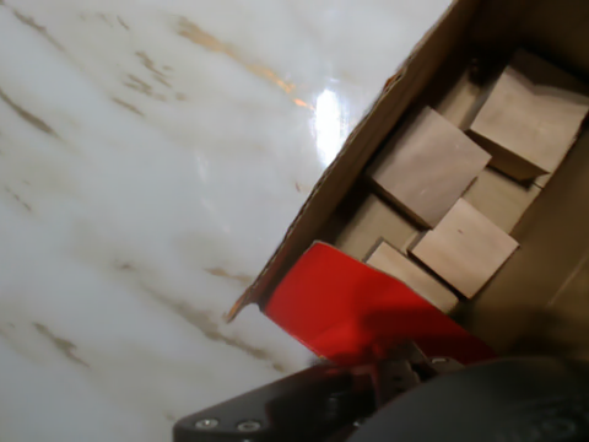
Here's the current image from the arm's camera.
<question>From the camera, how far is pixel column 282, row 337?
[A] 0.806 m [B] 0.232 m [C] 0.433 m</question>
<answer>[C] 0.433 m</answer>
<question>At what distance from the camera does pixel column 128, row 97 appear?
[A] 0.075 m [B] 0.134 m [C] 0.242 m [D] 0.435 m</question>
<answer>[D] 0.435 m</answer>
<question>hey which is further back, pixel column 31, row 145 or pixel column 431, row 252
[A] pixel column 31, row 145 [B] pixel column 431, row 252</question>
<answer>[A] pixel column 31, row 145</answer>
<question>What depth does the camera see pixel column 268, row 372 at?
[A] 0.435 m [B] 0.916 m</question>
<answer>[A] 0.435 m</answer>
